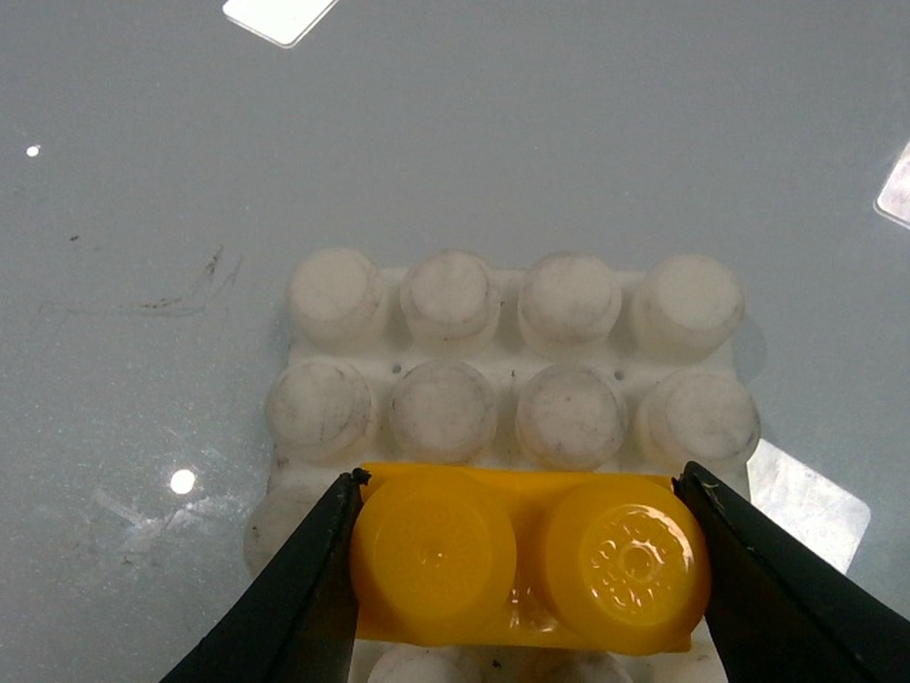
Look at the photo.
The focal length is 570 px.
Would a 1 cm slot accommodate the yellow block widthwise? Reply YES or NO. NO
What is the longest dimension of the yellow block? About 5.3 cm
